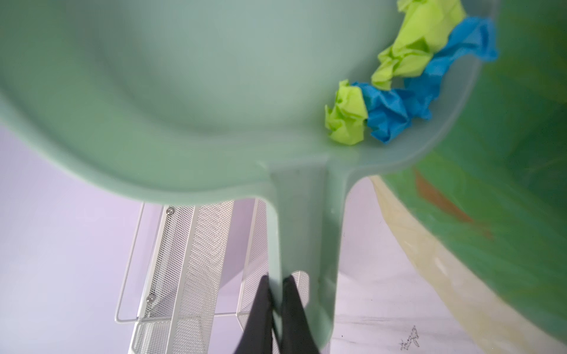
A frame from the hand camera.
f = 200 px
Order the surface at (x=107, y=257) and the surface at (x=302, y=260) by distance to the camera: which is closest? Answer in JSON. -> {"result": "surface at (x=302, y=260)"}
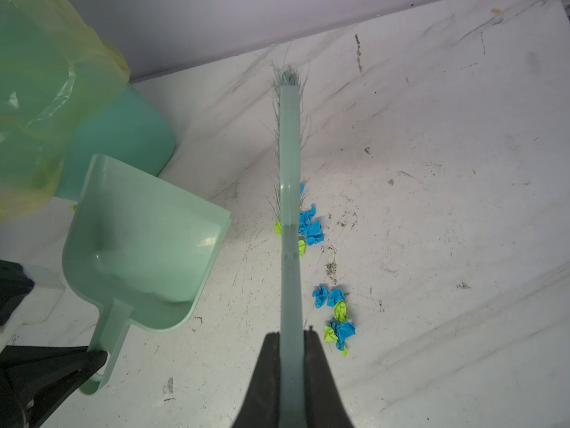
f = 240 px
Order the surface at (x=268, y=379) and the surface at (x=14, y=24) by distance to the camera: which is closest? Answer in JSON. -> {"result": "surface at (x=268, y=379)"}
